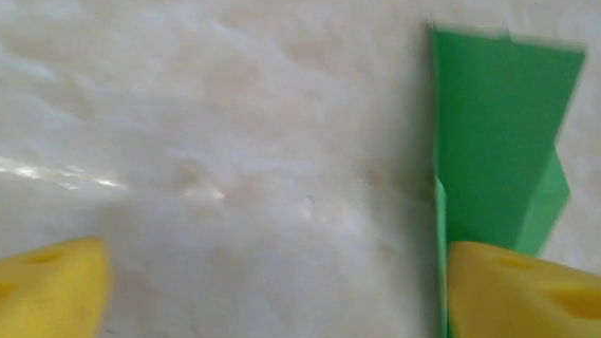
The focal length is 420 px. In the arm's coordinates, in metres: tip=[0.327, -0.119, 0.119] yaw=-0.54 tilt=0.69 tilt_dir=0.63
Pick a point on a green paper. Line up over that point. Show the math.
Green paper: at (505, 90)
Spot straight below the gripper: (206, 219)
Offset right in the picture ≈ 0.134 m
Offset up in the picture ≈ 0.062 m
Picture right, in the arm's axes = (cos(yaw), sin(yaw)) = (cos(-0.54), sin(-0.54)) = (0.858, -0.514)
Picture up, in the arm's axes = (-sin(yaw), cos(yaw)) = (0.514, 0.858)
Move = offset right · picture right + offset up · picture up = 0.134 · (0.858, -0.514) + 0.062 · (0.514, 0.858) = (0.147, -0.016) m
Target = tip + move = (0.327, -0.119) + (0.147, -0.016) = (0.474, -0.135) m
Distance to move = √(0.147² + (-0.016)²) = 0.148 m
Lined up before the move (within 0.02 m)? 0.148 ≥ 0.02, so no
